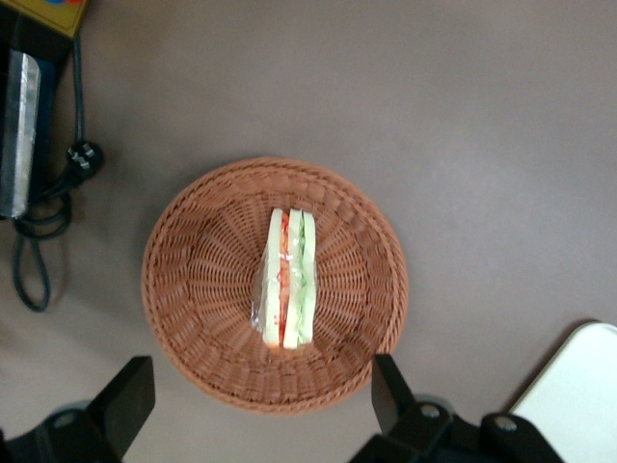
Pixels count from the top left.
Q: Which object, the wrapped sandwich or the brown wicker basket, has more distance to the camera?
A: the brown wicker basket
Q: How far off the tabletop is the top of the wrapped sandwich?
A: roughly 12.6 cm
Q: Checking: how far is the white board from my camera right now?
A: roughly 46.9 cm
